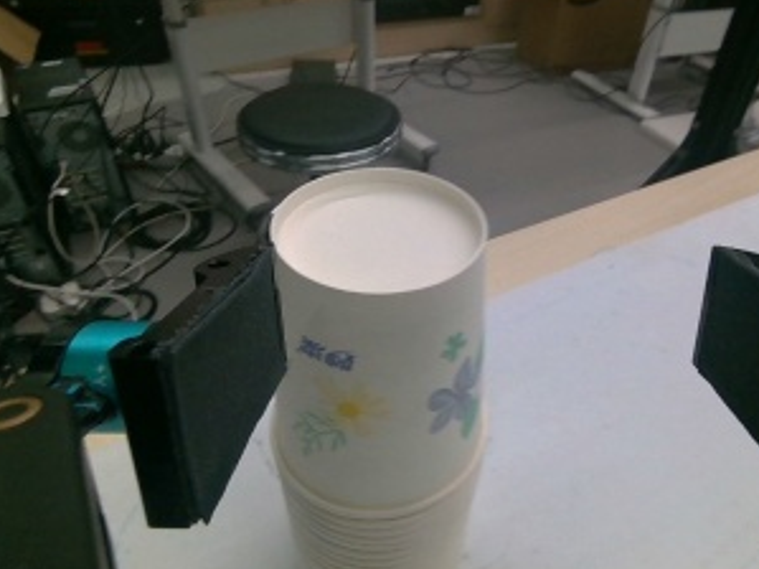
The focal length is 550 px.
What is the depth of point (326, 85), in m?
1.184
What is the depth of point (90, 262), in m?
1.316
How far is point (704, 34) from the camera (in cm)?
201.6
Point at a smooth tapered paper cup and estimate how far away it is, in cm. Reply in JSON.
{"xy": [379, 227], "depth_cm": 14.2}
